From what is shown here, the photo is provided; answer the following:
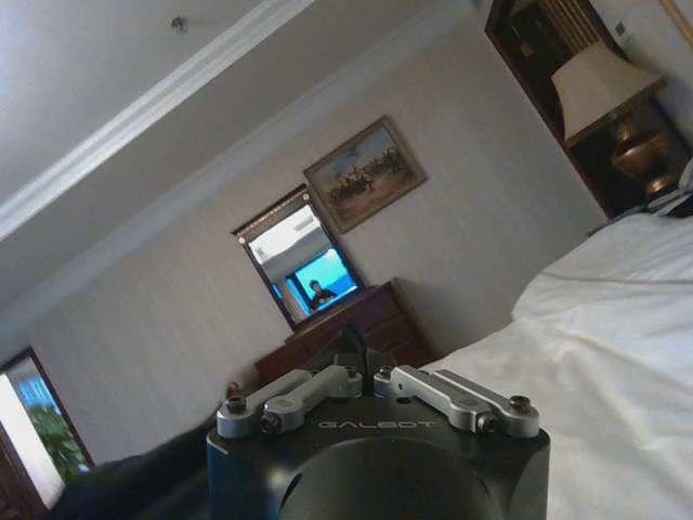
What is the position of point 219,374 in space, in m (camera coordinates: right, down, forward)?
(-1.050, 0.957, 3.662)

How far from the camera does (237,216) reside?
3.59 meters

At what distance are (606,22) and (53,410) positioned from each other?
519.5 centimetres

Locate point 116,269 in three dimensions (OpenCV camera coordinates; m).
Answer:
(-2.023, 0.052, 3.810)

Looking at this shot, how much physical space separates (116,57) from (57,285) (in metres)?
2.50

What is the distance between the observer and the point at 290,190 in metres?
3.50

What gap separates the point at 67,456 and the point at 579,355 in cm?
503.3

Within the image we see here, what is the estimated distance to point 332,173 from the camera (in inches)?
135.15

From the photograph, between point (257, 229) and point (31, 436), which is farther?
point (31, 436)

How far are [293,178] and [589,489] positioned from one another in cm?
323.2

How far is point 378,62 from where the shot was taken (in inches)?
131.73

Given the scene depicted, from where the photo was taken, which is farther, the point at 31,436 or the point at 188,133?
the point at 31,436

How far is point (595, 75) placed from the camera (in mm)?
1805

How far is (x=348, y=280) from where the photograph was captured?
341.4 centimetres

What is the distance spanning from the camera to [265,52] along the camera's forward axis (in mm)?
2635

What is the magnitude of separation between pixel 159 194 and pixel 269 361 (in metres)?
1.69

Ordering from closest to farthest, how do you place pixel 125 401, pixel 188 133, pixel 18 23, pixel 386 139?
1. pixel 18 23
2. pixel 188 133
3. pixel 386 139
4. pixel 125 401

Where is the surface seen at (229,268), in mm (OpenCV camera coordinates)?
(-952, 40, 3618)

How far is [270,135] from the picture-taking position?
3.50m

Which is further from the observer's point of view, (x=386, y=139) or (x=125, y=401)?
(x=125, y=401)

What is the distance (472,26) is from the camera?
322.2 cm

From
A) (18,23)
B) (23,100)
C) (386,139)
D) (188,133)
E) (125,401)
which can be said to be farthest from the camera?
(125,401)

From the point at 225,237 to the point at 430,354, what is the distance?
6.370 ft
